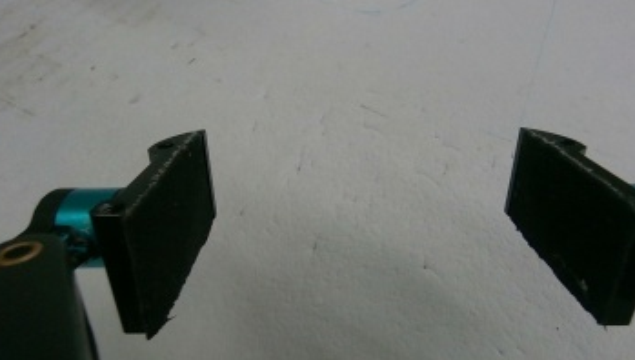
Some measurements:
[request] The spot at x=359, y=44 closer than 8 centimetres to the lens?
[reply] Nope
[request] Depth reading at the spot at x=17, y=19? Roughly is fine. Tell me briefly.
[reply] Its depth is about 20 centimetres.
[request] what's the gap in depth from the spot at x=190, y=228 to the spot at x=432, y=44
Roughly is fine. Tell me briefly.
[reply] 10 centimetres more distance.
